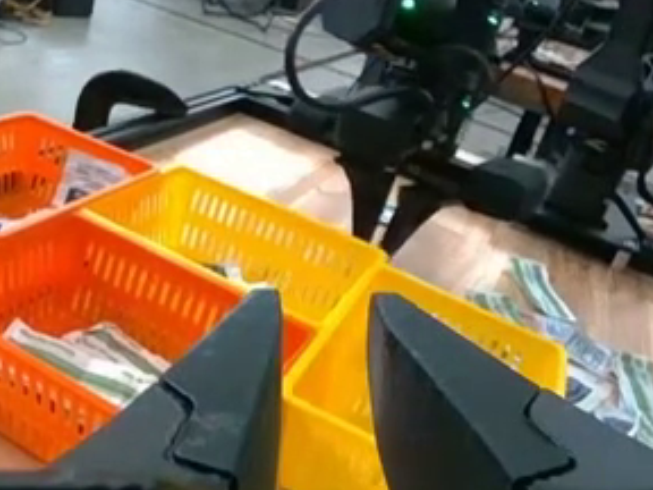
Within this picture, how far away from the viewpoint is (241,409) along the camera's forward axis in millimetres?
70

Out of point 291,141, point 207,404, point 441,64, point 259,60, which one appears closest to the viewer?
point 207,404

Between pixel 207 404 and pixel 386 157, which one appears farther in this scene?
pixel 386 157

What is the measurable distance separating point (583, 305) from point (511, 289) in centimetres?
6.3

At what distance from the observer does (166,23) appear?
377.2cm

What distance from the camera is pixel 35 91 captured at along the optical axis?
2.642m

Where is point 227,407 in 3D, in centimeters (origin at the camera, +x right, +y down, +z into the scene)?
(-1.0, 1.5, 7.0)

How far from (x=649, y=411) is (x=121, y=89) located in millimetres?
490

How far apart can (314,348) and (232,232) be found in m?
0.166

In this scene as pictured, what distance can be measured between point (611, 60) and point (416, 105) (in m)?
0.266

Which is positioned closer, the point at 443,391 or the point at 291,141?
the point at 443,391

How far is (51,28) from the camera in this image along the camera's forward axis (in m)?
3.361

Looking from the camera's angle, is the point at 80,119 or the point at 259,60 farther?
the point at 259,60

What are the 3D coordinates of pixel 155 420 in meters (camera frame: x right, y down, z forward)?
(-0.016, 0.016, 0.067)

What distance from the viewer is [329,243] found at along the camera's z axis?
0.460 m

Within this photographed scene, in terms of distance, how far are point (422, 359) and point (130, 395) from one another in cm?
28.5

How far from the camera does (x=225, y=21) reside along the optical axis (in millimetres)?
4167

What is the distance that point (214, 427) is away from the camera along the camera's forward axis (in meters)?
0.066

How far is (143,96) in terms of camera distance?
2.170ft

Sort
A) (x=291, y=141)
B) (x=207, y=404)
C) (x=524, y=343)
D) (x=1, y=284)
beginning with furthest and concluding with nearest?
1. (x=291, y=141)
2. (x=524, y=343)
3. (x=1, y=284)
4. (x=207, y=404)

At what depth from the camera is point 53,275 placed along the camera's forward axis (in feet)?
1.249

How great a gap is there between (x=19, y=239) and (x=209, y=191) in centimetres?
15.4

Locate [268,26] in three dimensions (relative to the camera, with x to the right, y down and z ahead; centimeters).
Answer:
(-32.3, -120.1, 396.4)
